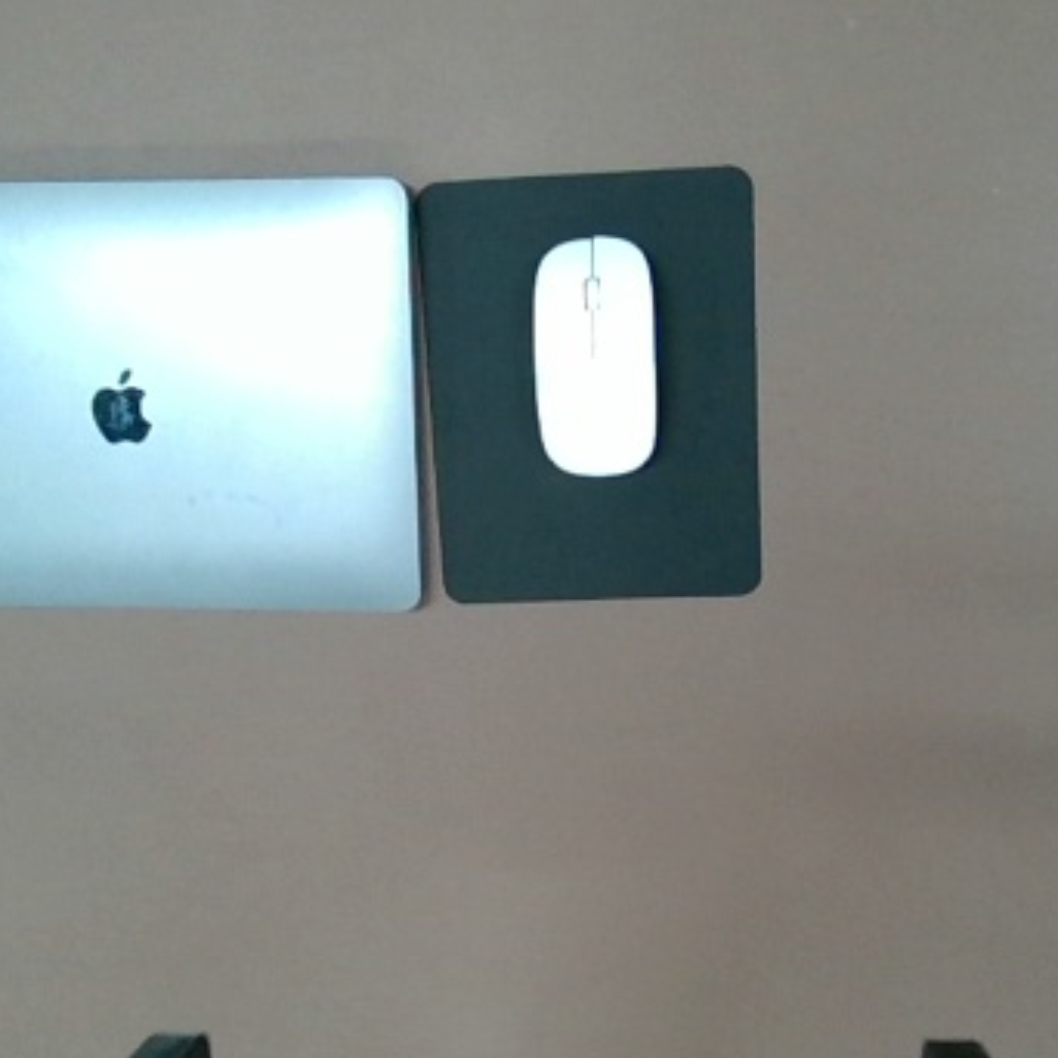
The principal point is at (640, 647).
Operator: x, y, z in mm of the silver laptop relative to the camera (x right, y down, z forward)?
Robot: (-258, -128, 605)
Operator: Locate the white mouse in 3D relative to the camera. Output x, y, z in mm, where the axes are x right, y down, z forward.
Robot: (-23, -178, 582)
